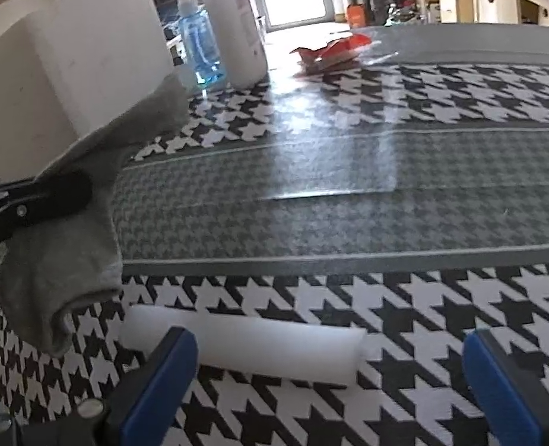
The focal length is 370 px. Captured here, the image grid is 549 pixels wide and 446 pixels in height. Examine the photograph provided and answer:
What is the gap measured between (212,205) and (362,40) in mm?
231

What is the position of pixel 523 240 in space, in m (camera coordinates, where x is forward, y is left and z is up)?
(0.134, -0.110, -0.007)

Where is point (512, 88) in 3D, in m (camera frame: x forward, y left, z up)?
(0.232, -0.187, 0.112)

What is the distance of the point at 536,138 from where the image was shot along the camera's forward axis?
18.1 centimetres

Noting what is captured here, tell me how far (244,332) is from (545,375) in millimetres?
113

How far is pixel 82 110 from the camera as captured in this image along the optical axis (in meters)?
0.251

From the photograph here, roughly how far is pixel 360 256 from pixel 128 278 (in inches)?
4.95

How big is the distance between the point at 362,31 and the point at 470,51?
0.517 feet

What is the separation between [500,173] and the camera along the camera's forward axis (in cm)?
16.8

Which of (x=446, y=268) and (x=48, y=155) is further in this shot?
(x=48, y=155)

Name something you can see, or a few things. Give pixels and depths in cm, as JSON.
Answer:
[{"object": "houndstooth table", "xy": [447, 321], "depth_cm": 12.1}, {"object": "white foam roll", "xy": [269, 348], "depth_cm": 12.7}]

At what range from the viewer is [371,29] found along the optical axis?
16.20 inches

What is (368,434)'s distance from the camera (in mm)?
101

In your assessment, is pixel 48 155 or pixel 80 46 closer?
pixel 80 46

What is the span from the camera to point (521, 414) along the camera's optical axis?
6.0 cm

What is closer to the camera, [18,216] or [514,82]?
[18,216]

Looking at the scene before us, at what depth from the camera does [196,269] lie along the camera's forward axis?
0.181 metres

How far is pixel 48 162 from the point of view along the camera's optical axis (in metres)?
0.277
